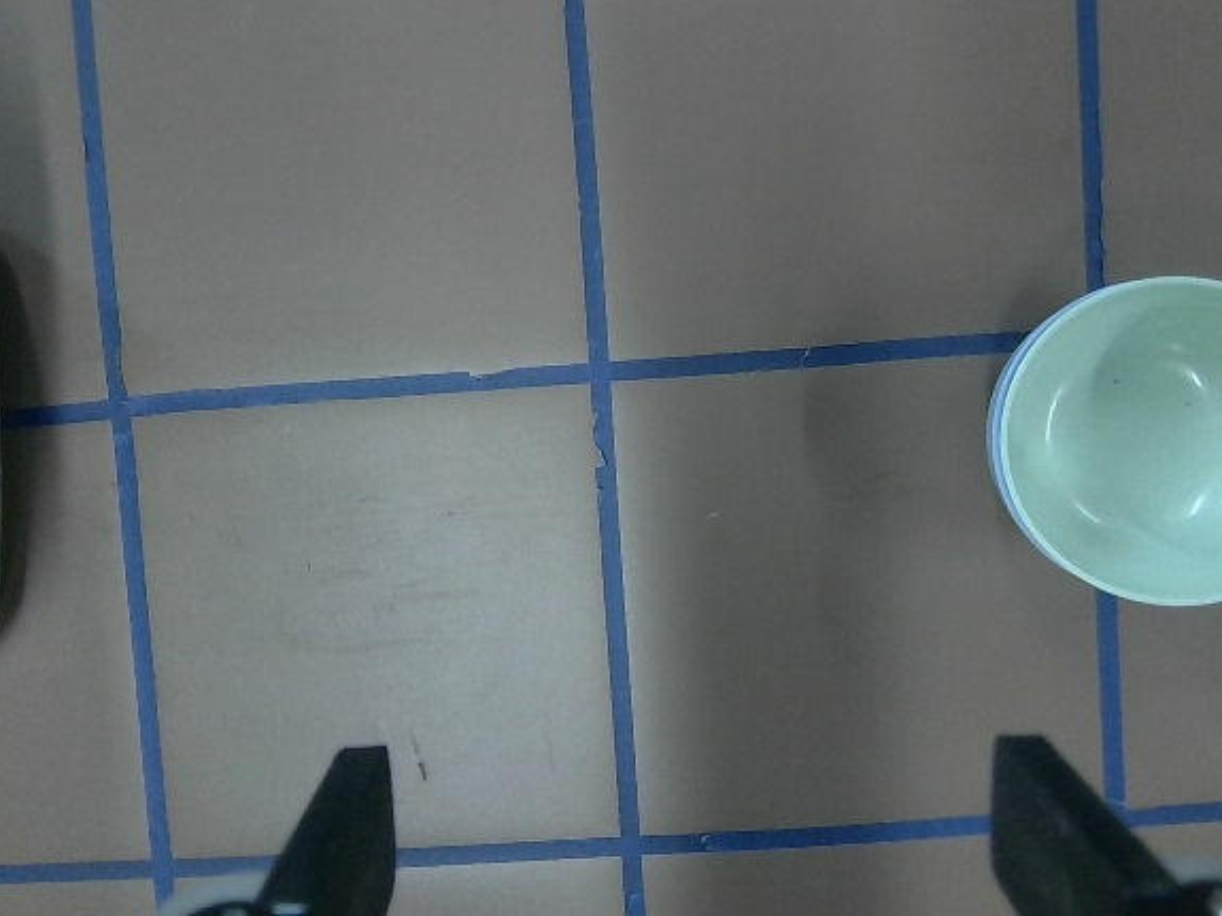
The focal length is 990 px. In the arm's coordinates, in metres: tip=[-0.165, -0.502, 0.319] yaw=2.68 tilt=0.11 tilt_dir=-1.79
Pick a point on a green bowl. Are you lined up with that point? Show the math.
Green bowl: at (1135, 436)
Spot straight below the gripper: (657, 520)
Offset right in the image ≈ 0.227 m
Offset up in the image ≈ 0.037 m
Image right, in the arm's axes = (cos(yaw), sin(yaw)) = (cos(2.68), sin(2.68)) = (-0.895, 0.445)
Image up, in the arm's axes = (-sin(yaw), cos(yaw)) = (-0.445, -0.895)
Move = offset right × image right + offset up × image up = 0.227 × (-0.895, 0.445) + 0.037 × (-0.445, -0.895) = (-0.220, 0.068) m
Target = tip + move = (-0.165, -0.502) + (-0.220, 0.068) = (-0.385, -0.434) m
Length of the move = √((-0.220)² + 0.068²) = 0.230 m
Lined up (within 0.02 m)? 0.230 ≥ 0.02, so no
